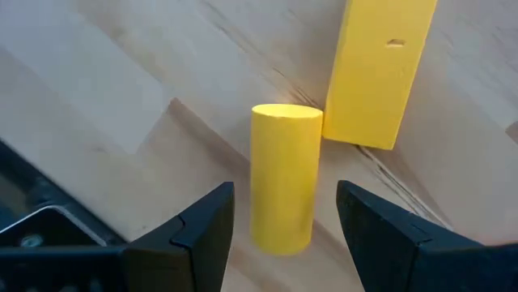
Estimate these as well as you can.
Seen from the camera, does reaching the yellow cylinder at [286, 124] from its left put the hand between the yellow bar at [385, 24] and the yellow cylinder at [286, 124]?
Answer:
no
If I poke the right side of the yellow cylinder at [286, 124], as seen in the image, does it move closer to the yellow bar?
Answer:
no
